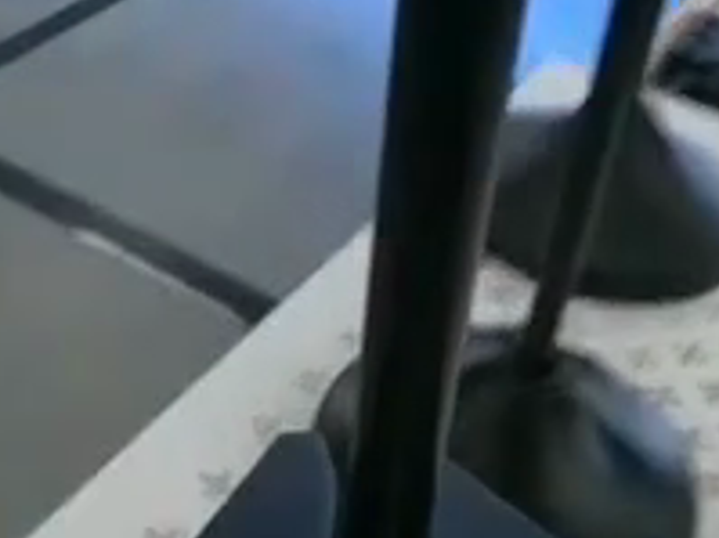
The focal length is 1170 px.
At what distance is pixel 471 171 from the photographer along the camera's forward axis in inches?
2.50

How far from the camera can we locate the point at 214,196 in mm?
1949

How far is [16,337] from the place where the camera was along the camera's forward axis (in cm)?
164.1

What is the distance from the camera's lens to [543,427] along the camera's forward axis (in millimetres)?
195

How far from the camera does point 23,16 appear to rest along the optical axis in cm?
235.2

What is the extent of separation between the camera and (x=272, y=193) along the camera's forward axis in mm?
1977

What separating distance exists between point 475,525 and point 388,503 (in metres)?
0.01

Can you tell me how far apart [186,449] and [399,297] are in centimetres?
15.2

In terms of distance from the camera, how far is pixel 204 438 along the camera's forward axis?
8.49 inches

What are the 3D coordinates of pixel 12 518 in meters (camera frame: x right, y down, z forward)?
(-0.428, 0.307, 1.400)

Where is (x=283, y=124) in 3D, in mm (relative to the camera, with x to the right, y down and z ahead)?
(-144, -264, 2147)

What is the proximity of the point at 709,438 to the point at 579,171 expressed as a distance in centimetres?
8.8

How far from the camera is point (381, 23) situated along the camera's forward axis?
2480mm

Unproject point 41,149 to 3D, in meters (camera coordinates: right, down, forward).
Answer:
(-0.557, -0.208, 2.003)

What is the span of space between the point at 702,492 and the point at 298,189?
5.862ft

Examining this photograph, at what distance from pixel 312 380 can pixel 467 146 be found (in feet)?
0.56

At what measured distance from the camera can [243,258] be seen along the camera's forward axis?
1.84m
